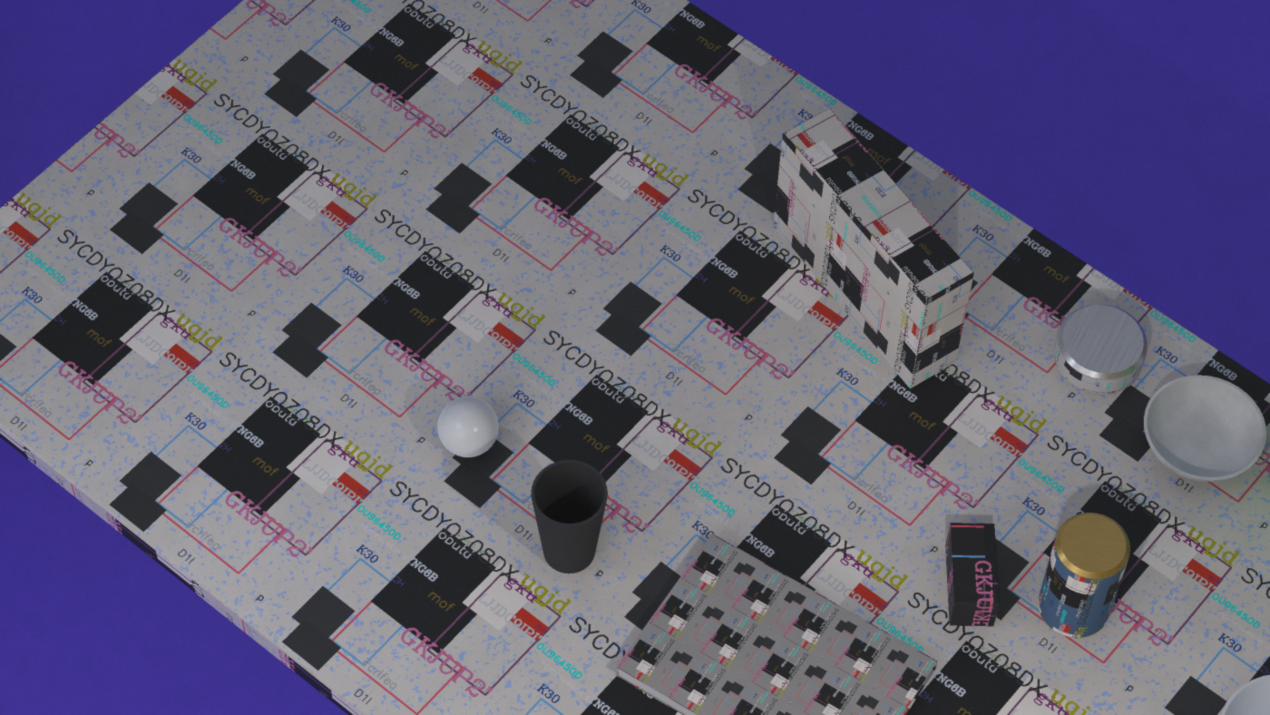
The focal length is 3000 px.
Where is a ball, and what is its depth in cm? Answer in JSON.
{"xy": [467, 426], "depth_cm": 276.8}
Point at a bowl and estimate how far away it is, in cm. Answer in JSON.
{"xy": [1205, 428], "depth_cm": 283.9}
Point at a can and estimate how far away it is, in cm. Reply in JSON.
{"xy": [1083, 574], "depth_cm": 262.3}
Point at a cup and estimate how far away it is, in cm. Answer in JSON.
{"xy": [569, 513], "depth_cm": 274.9}
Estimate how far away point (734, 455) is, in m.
2.819
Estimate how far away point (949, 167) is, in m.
3.755
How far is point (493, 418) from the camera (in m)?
2.784
